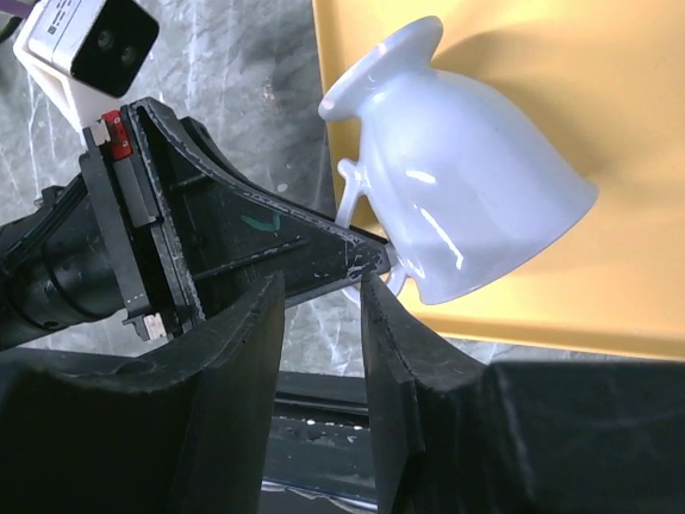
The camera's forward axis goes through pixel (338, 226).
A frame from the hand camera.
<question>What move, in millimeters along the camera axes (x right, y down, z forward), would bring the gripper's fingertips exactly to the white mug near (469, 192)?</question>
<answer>[55, -31, 26]</answer>
